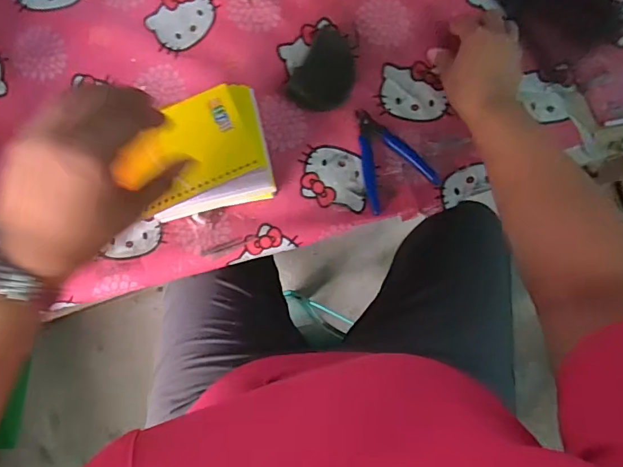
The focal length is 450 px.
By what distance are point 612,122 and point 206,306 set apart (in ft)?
1.689

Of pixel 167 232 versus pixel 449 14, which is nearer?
pixel 167 232

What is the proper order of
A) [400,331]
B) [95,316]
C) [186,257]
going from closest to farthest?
[186,257], [400,331], [95,316]

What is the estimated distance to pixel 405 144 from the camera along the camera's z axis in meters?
0.537

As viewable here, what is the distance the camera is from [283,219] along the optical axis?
0.515 meters

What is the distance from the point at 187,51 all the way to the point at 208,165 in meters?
0.230

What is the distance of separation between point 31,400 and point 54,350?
14.6cm

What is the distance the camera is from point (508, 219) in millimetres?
407

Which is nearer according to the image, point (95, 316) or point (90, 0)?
point (90, 0)

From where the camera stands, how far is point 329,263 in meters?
1.207

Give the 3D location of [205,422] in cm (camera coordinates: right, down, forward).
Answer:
(-6.9, 12.3, 28.2)

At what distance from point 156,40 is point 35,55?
142 mm

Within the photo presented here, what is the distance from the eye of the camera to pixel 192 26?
1.817ft

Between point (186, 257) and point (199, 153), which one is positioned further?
point (186, 257)

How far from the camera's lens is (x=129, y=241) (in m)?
0.504

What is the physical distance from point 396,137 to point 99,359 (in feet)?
3.284

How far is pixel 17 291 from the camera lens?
10.00 inches

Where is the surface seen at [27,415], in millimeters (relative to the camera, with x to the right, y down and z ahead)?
(-736, 472, 1102)

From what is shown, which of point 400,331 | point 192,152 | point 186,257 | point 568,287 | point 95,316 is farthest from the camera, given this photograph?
point 95,316

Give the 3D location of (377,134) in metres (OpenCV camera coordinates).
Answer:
(0.076, -0.114, 0.539)

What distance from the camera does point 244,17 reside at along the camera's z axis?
559mm

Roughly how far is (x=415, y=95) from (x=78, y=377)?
1.090 metres

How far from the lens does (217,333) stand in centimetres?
51.5
